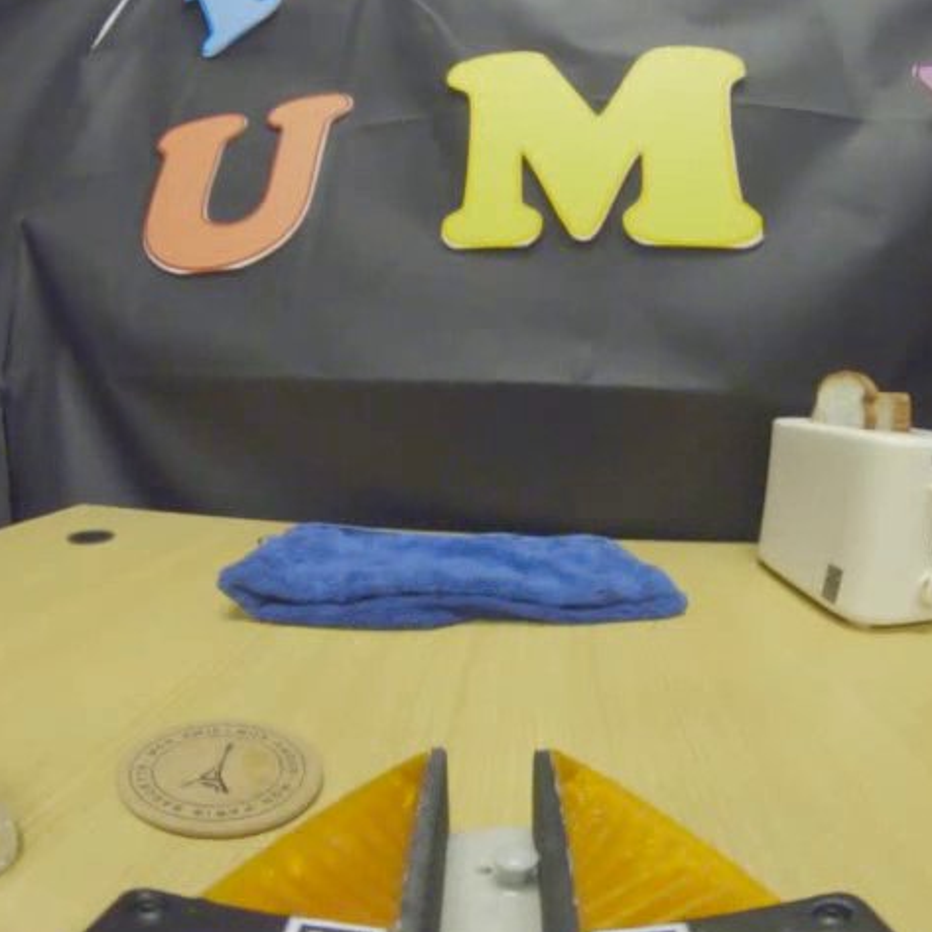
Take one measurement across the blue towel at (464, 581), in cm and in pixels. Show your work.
Actual size ≈ 35.7 cm
Opposite edges: (222, 571), (680, 591)
Size in the image = sqrt((680 - 222)^2 + (591 - 571)^2) = 458 px
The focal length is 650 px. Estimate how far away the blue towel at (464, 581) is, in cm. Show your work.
Depth = focal length * actual size / size in the image = 650 * 35.7 / 458 = 50.7 cm
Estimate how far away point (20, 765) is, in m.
0.22
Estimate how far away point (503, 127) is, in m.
0.64
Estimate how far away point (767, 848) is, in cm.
20.6
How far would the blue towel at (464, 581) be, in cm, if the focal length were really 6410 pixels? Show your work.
Depth = focal length * actual size / size in the image = 6410 * 35.7 / 458 = 499.6 cm
